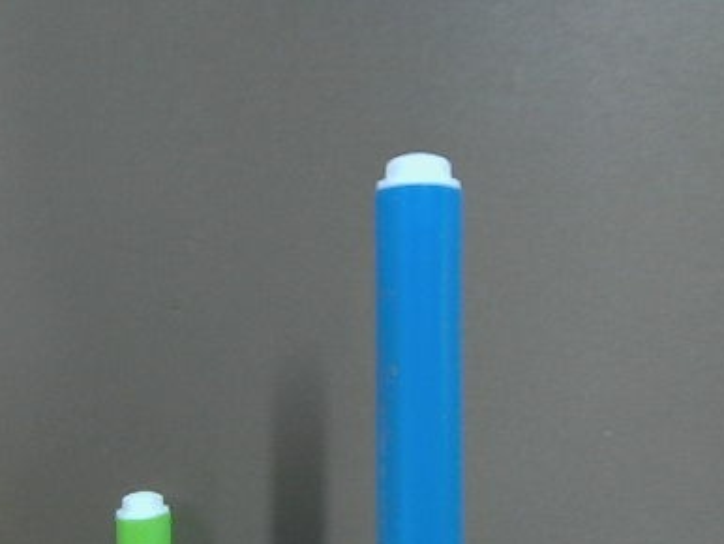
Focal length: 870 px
how much farther the surface at x=276, y=537 is than the blue pen seen at x=422, y=438 (cm) = 10.5
camera range to the surface at x=45, y=271 (cm) = 27.0
depth at the surface at x=312, y=481 (cm) = 26.0
the surface at x=83, y=325 depth from viewpoint (cm) = 26.8
the surface at x=544, y=171 distance from the blue pen seen at x=422, y=438 (cm) = 13.2
camera range to the surface at x=130, y=462 (cm) = 26.3
Euclidean distance the surface at x=276, y=537 to the surface at x=83, y=325 (cm) = 8.8
depth reading for the surface at x=696, y=483 (cm) = 25.4
